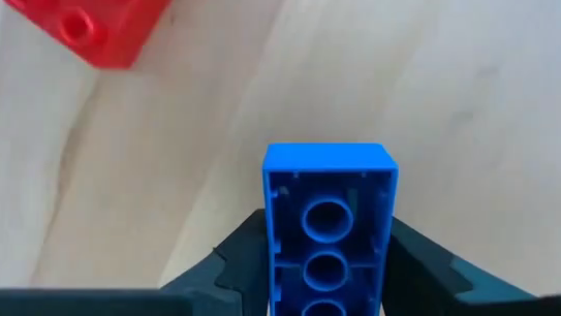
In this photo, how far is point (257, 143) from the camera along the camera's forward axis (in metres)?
0.127

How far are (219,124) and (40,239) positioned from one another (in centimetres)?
8.9

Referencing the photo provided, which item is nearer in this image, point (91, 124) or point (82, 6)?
point (82, 6)

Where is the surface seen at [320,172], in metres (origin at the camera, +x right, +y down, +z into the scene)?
(0.010, 0.004, 0.079)

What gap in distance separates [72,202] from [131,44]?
0.068m

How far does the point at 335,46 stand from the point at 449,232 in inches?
3.44

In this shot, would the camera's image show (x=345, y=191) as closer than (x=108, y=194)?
Yes

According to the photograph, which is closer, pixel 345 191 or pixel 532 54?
pixel 345 191

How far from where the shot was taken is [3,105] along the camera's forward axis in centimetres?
12.7

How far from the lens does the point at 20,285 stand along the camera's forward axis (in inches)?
5.62

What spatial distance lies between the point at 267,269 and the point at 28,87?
4.41 inches

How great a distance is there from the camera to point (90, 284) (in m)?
0.142

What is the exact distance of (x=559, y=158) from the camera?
0.125 meters

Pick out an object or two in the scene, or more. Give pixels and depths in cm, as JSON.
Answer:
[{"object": "red block", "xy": [93, 16], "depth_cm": 10.0}, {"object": "blue block", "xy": [328, 250], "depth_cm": 8.5}, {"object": "table", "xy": [498, 103], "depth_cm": 12.2}]

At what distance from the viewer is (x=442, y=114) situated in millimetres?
123

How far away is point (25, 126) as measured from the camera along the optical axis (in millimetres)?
129

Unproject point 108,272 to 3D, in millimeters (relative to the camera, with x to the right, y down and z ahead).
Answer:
(-72, 48, 140)

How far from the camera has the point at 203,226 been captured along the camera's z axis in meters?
0.135
